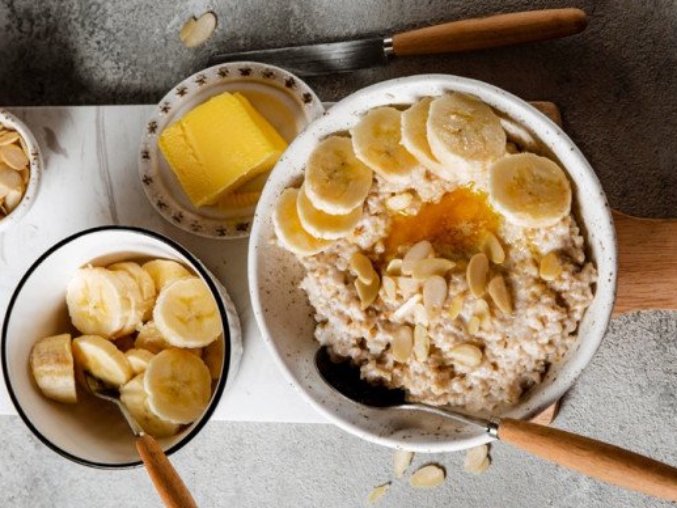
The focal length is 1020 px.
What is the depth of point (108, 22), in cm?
62.2
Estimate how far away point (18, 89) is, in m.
0.63
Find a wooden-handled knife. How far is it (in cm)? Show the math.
Pixel: (420, 42)
Endpoints: (208, 63), (585, 18)
Apparent size = √((585 - 208)² + (63 - 18)²) = 380 px
Real size ≈ 21.3 cm
Distance from the camera = focal length · real size / apparent size = 1020 · 21.3 / 380 = 57.2 cm
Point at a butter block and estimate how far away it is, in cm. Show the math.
Pixel: (220, 147)
Endpoints: (170, 168), (271, 125)
Apparent size = √((271 - 170)² + (168 - 125)²) = 110 px
Real size ≈ 5.9 cm
Distance from the camera = focal length · real size / apparent size = 1020 · 5.9 / 110 = 54.7 cm
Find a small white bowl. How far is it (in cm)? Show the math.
Pixel: (50, 316)
Endpoints: (73, 460), (113, 227)
Apparent size = √((113 - 73)² + (460 - 227)²) = 236 px
Real size ≈ 12.4 cm
Distance from the camera = focal length · real size / apparent size = 1020 · 12.4 / 236 = 53.6 cm
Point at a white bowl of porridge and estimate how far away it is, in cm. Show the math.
Pixel: (432, 258)
Endpoints: (259, 203), (608, 313)
Apparent size = √((608 - 259)² + (313 - 203)²) = 366 px
Real size ≈ 17.9 cm
Distance from the camera = focal length · real size / apparent size = 1020 · 17.9 / 366 = 49.9 cm
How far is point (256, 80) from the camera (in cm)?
57.8
